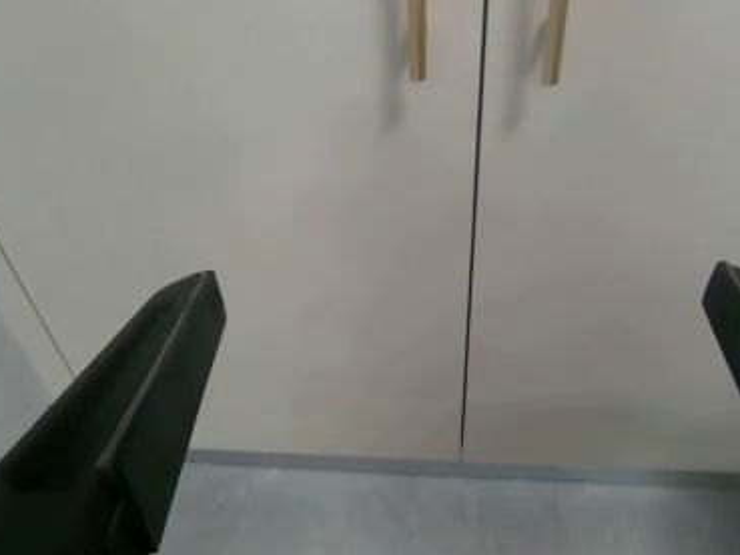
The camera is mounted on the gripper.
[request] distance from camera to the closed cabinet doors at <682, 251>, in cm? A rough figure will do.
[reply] Depth: 49 cm.
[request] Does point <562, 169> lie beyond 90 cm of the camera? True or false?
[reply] False.
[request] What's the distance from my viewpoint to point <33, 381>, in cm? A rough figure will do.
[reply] 65 cm or so.
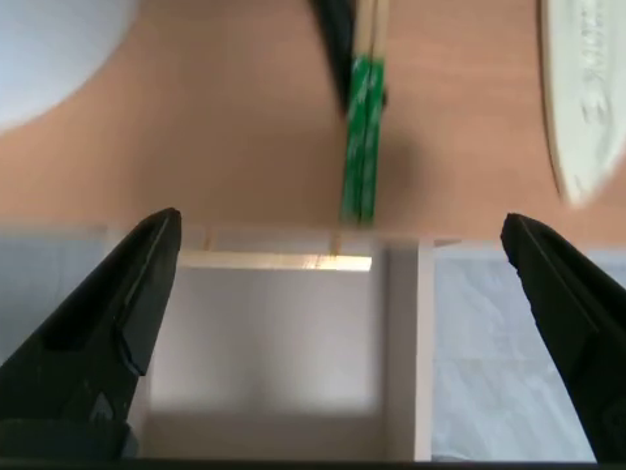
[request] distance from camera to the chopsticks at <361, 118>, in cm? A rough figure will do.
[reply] Depth: 20 cm.
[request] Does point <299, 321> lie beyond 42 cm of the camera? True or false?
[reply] True.
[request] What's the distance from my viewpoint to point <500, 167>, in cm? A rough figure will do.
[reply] 21 cm or so.
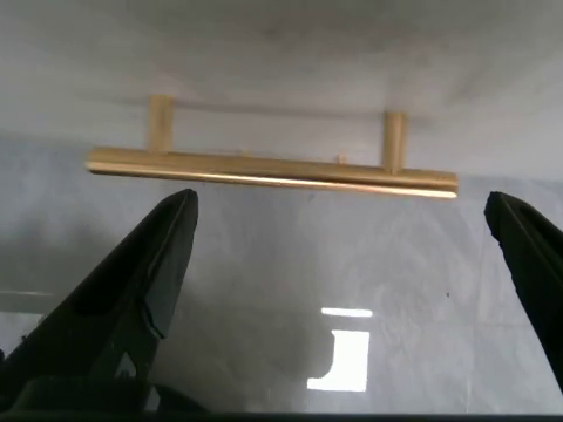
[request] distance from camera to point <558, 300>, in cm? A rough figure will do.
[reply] Depth: 8 cm.
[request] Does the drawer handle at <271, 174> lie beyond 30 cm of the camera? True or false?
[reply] False.
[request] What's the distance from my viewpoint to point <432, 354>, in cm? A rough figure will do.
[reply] 56 cm or so.
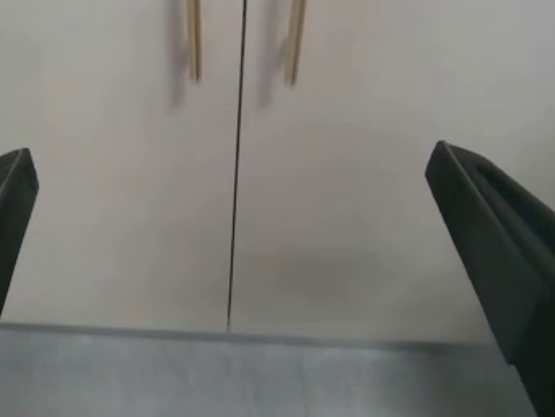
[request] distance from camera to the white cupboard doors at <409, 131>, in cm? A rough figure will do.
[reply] Depth: 53 cm.
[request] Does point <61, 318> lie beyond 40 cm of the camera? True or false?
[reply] True.
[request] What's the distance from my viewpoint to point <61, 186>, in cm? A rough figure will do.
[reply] 54 cm or so.
